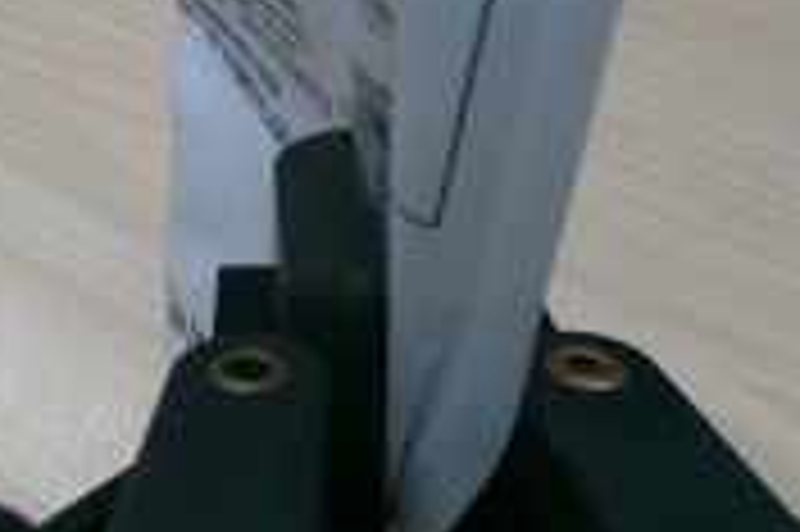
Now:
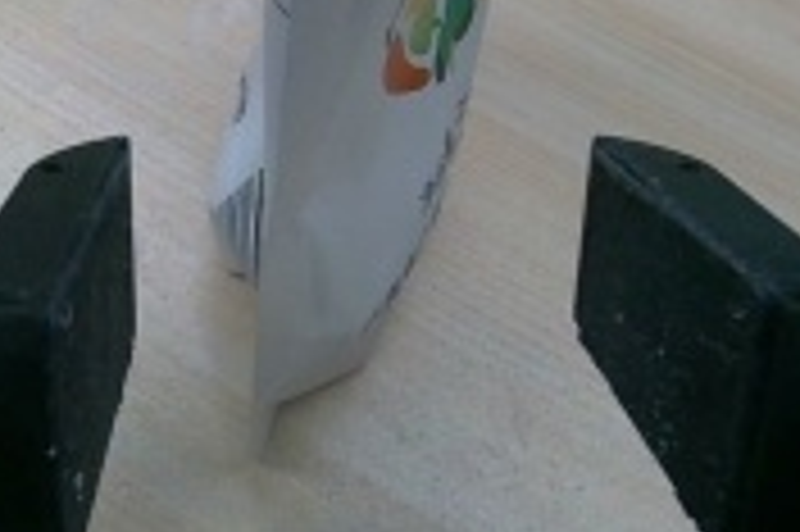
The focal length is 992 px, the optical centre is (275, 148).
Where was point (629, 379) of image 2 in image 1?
on the gripper
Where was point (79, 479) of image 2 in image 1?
on the gripper
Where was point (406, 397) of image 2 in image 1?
out of view
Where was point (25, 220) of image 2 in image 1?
on the gripper
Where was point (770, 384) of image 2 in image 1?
on the gripper
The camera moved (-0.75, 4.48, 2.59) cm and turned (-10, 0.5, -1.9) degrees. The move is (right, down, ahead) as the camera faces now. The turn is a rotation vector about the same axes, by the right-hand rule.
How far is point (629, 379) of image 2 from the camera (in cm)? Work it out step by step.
In image 1: it moves with the camera, so can't triangulate
Depth ≈ 9.5 cm
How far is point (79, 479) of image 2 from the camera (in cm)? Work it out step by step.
In image 1: it moves with the camera, so can't triangulate
Depth ≈ 7.7 cm
